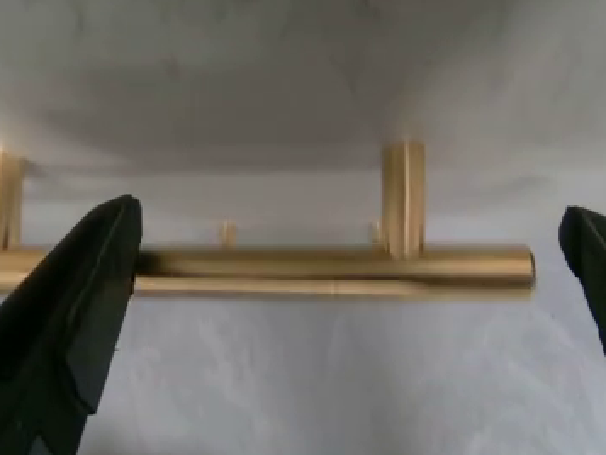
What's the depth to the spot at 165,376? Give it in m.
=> Approximately 0.516 meters.
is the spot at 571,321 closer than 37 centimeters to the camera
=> no
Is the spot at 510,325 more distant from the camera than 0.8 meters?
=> no
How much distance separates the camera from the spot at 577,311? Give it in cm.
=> Roughly 46.4 centimeters.
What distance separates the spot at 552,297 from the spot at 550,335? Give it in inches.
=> I get 1.3 inches.
